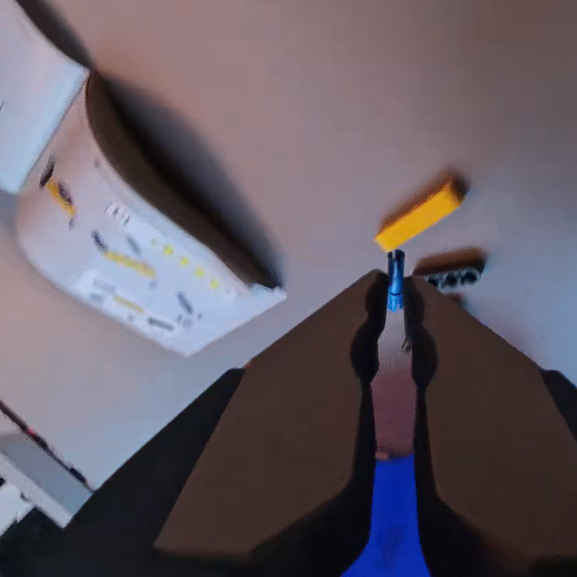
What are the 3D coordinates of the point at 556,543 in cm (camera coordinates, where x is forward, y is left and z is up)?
(5.6, -3.5, -3.4)

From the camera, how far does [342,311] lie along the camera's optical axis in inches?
4.40

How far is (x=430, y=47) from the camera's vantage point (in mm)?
153

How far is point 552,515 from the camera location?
0.196 ft

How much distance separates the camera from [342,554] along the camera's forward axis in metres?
0.070

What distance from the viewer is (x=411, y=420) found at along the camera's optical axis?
0.826ft

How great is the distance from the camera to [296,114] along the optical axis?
7.50 inches

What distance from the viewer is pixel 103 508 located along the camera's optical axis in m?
0.075

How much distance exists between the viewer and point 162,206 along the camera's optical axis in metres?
0.222

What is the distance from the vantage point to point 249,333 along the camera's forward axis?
0.276m
